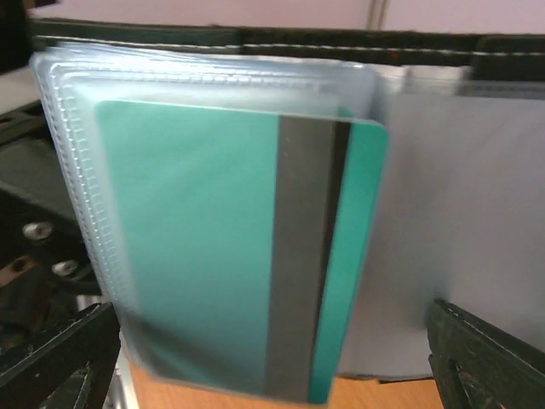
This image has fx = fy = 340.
Question: Compute the depth of the teal-green card at (213, 247) in camera coordinates. (Unit: centimetres) Round it. Answer in a sentence.
Answer: It's roughly 7 cm from the lens.

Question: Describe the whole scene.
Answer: A clear plastic sleeve holding a teal card with a dark stripe fills much of the view, next to a translucent, greyish plastic panel. A dark strip with pale stitching runs along the top. Dark gripper fingers show at the lower edges, with an orange-brown surface below and a pale pinkish background above.

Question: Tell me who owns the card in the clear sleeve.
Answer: I can't tell who owns the card from a photo.

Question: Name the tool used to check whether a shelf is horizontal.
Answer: A spirit level

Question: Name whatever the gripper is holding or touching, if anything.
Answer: Nothing clearly visible in its grip

